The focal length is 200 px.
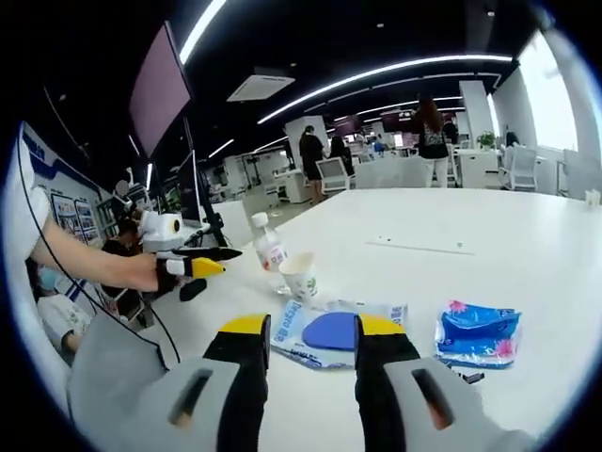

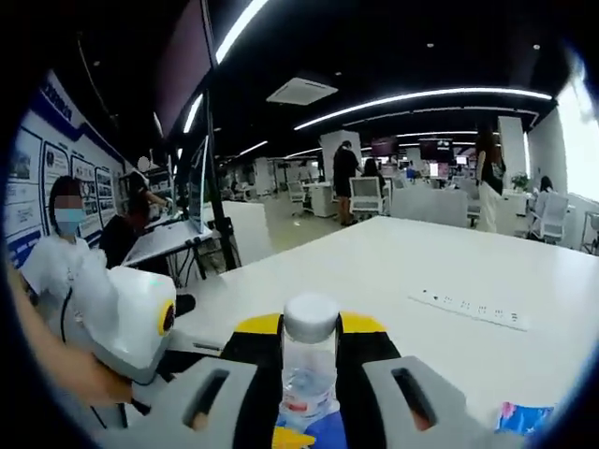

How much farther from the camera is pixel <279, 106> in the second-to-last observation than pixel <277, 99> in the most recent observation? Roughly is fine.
58 inches
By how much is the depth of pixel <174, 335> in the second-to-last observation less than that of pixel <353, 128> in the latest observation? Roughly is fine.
195 inches
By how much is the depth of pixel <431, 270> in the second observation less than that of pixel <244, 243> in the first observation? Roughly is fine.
70 inches
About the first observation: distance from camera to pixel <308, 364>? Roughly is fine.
9 inches
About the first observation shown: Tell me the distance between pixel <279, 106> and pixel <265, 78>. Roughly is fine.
85 inches
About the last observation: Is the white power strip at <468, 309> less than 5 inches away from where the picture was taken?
nope
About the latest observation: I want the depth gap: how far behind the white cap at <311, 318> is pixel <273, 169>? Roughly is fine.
211 inches
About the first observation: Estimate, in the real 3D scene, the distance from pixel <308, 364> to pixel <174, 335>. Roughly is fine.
13 inches
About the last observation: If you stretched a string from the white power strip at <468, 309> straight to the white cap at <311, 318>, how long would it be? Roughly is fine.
15 inches
